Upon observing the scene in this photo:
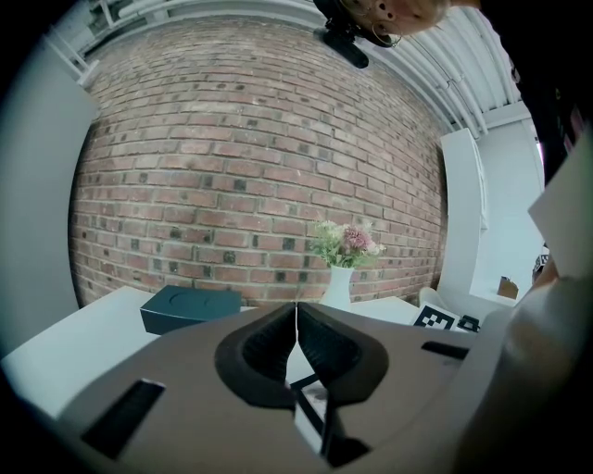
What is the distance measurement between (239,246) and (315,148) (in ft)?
1.502

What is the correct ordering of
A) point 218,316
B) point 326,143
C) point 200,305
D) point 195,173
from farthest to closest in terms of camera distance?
point 326,143, point 195,173, point 200,305, point 218,316

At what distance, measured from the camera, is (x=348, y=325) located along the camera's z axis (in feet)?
0.204

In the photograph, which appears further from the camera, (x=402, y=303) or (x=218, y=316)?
(x=402, y=303)

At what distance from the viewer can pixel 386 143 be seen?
60.9 cm

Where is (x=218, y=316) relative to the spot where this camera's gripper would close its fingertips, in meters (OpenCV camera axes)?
(-0.189, 0.132, 0.159)

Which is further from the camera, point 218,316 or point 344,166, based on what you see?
point 344,166

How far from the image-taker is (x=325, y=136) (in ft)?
1.641

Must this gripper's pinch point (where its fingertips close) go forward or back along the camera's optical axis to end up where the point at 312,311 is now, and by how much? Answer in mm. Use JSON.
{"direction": "back", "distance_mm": 21}

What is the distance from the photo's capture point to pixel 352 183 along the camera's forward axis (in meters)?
0.548

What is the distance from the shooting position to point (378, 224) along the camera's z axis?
606mm

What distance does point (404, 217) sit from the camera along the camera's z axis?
67.1 cm

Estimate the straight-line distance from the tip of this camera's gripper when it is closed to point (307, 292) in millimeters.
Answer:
440

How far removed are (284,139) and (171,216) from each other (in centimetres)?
47.3

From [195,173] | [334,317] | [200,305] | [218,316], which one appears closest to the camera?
[334,317]

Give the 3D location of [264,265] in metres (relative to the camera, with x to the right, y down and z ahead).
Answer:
(-0.112, 0.102, 0.463)

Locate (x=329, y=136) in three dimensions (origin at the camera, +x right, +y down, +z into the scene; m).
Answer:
(0.133, -0.412, 0.505)

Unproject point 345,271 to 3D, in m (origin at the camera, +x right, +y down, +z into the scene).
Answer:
(0.118, 0.090, 0.331)

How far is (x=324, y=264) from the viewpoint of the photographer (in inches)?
20.89

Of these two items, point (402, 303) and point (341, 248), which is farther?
point (402, 303)

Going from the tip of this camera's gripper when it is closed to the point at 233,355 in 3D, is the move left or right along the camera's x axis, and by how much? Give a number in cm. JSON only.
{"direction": "left", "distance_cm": 3.2}

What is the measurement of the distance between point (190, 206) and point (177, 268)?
21.3 cm

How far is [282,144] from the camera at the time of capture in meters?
0.453

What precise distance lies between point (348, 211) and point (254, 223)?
0.371 metres

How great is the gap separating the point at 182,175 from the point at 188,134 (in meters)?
0.157

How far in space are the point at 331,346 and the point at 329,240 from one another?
0.945ft

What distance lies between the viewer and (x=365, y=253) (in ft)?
1.024
